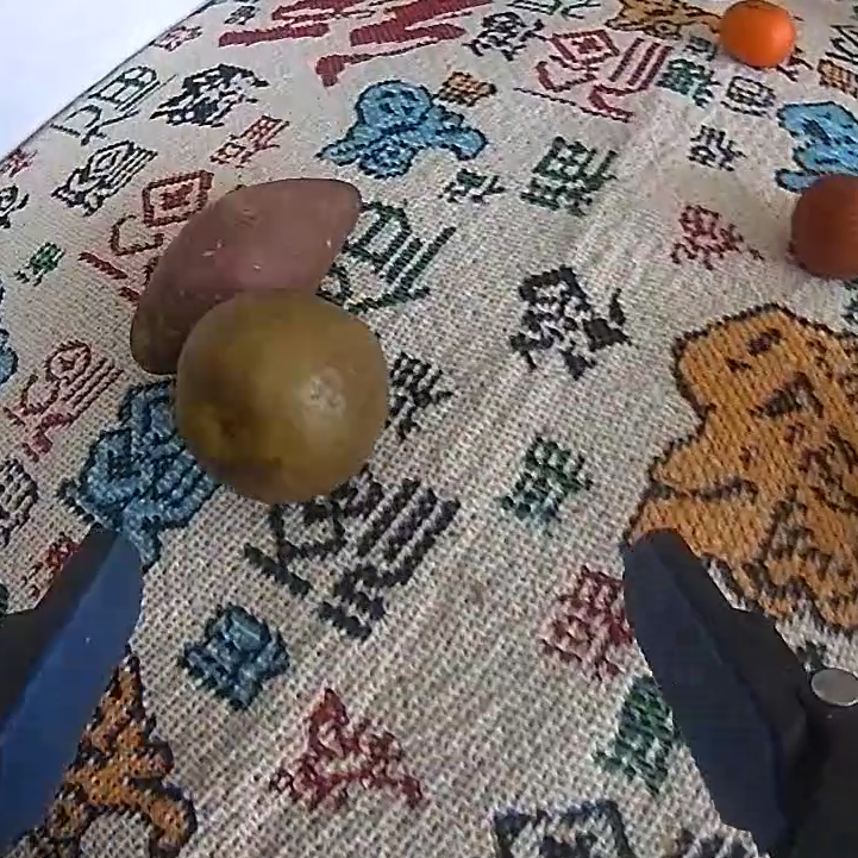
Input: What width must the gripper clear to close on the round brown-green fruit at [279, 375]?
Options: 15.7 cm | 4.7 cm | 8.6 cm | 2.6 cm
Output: 4.7 cm
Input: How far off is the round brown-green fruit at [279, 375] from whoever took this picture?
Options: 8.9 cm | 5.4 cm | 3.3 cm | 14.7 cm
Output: 14.7 cm
